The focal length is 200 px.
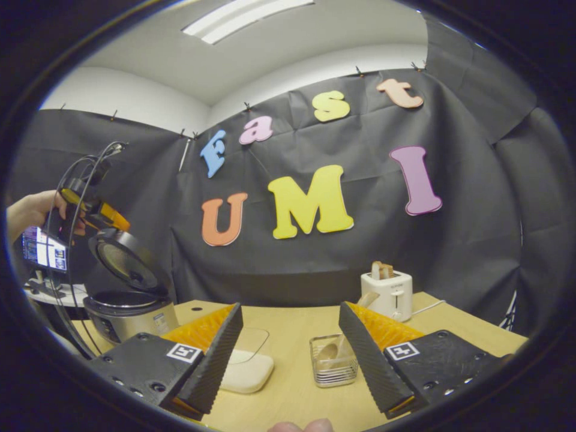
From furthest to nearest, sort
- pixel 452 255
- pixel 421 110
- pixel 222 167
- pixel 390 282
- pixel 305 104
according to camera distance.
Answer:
pixel 222 167
pixel 305 104
pixel 421 110
pixel 452 255
pixel 390 282

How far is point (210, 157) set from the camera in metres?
1.296

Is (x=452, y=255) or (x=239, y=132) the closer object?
(x=452, y=255)

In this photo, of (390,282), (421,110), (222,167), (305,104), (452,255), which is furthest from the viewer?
(222,167)

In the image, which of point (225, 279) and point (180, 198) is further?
point (180, 198)

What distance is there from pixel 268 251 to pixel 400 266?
1.884ft

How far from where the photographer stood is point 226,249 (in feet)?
3.287

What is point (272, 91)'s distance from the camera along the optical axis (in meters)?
1.752

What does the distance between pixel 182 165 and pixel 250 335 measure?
1.522m

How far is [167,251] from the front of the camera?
1160 mm

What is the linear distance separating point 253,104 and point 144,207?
118.9cm

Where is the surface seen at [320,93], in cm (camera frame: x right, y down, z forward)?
(19.4, -84.8, 96.5)

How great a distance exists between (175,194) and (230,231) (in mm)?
708

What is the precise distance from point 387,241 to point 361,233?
0.358 ft

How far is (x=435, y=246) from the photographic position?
0.581 metres

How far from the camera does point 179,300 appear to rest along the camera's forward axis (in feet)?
3.547

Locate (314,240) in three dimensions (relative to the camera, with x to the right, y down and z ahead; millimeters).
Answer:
(108, 111, 800)

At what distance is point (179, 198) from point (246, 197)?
2.176ft

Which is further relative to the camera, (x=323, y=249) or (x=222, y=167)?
(x=222, y=167)

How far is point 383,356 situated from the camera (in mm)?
60

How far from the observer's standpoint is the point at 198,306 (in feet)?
2.850

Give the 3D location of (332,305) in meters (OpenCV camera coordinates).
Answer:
(0.182, 0.410, 0.711)

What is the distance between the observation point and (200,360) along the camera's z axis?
0.059 m
